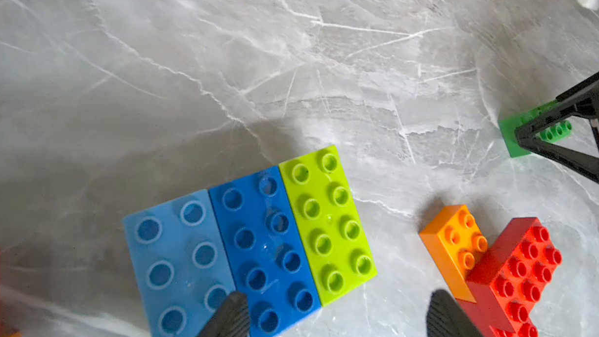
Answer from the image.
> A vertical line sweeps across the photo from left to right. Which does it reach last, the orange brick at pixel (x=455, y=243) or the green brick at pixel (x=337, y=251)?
the orange brick
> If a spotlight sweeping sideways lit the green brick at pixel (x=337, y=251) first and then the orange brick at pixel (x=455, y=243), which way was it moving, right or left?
right
